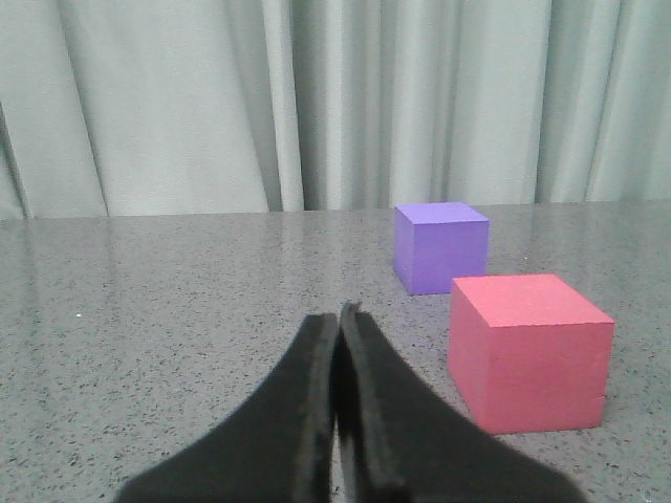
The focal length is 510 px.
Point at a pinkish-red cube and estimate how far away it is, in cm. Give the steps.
Location: (529, 343)
Edges: (448, 354), (609, 354)
Size in the image = 609 - 448 = 161 px
True size ≈ 8.2 cm
Depth = focal length · true size / size in the image = 510 · 8.2 / 161 = 26.0 cm
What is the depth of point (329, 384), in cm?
9.2
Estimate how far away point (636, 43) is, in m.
0.612
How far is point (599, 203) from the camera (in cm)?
67.6
